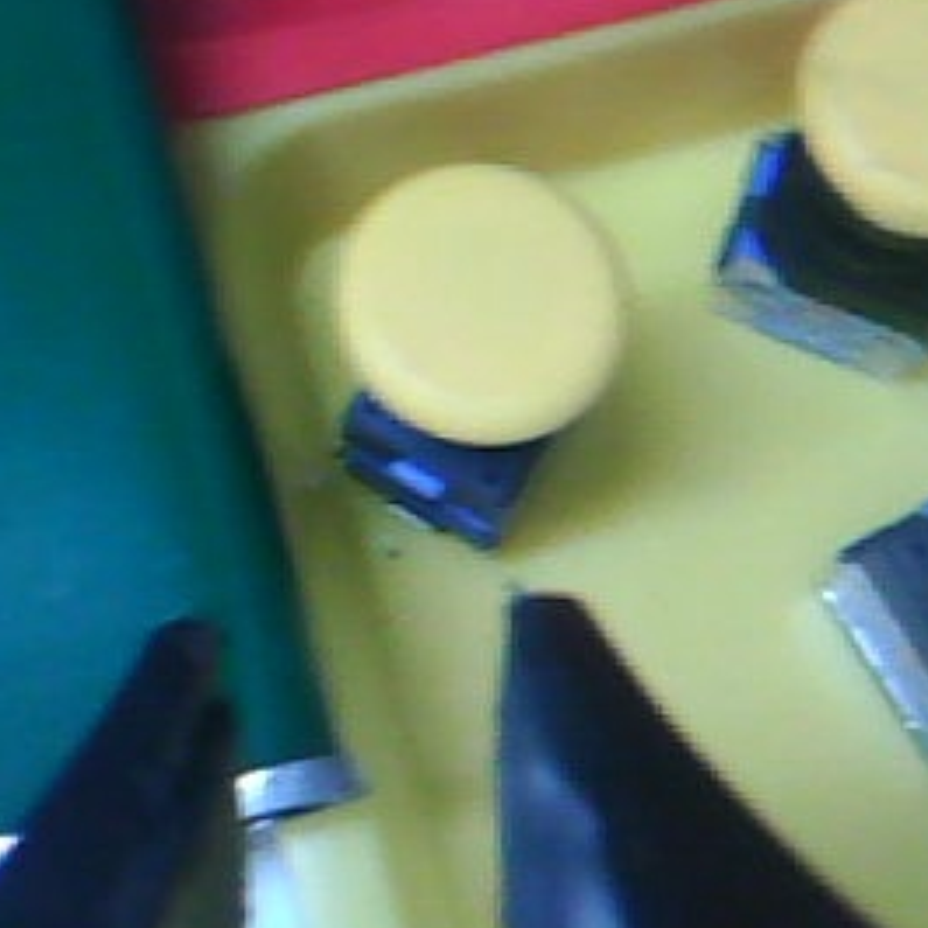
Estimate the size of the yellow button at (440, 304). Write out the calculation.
Actual span ≈ 3.6 cm
Edge pixels: (337, 304), (621, 304)
Span in the image = 621 - 337 = 284 px
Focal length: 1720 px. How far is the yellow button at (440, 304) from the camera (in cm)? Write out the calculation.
Depth = focal length × actual span / span in the image = 1720 × 3.6 / 284 = 21.8 cm
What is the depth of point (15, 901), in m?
0.079
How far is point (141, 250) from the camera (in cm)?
23.2
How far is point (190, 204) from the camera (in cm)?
24.4
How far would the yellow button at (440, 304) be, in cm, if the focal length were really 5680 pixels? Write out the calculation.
Depth = focal length × actual span / span in the image = 5680 × 3.6 / 284 = 72.0 cm
